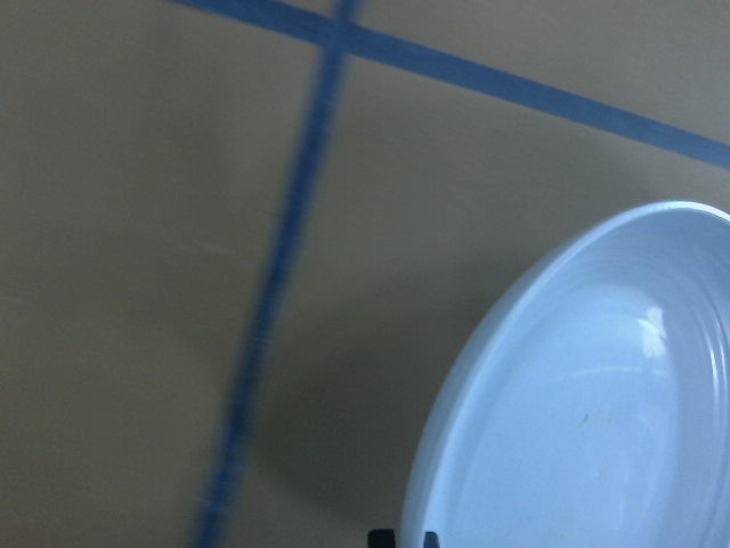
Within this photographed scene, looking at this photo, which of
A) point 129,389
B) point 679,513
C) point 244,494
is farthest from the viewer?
point 679,513

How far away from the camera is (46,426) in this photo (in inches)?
7.08

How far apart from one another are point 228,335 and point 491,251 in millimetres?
106

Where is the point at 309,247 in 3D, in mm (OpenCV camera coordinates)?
(-20, -11, 193)

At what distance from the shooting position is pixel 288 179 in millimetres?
186

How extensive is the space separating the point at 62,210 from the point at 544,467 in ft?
0.627

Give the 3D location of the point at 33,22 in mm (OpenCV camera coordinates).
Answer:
(-100, -77, 159)

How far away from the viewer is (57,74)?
0.163 meters

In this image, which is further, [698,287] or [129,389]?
[698,287]

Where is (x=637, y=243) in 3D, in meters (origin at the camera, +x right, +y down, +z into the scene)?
(0.101, -0.012, 0.196)

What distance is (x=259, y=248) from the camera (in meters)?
0.188

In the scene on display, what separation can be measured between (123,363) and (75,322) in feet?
0.068

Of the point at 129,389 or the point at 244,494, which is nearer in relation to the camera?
the point at 129,389

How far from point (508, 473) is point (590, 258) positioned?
8.4 cm

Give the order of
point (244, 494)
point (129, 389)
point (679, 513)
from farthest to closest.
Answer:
point (679, 513) → point (244, 494) → point (129, 389)

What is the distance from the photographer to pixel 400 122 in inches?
7.63

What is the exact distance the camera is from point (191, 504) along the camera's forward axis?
0.651 feet

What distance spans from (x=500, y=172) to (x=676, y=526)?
0.559 feet

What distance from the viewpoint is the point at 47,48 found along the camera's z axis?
0.161 meters

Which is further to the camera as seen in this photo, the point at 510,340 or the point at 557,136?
the point at 557,136

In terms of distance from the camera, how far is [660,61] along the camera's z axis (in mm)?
218

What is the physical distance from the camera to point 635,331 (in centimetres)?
20.8
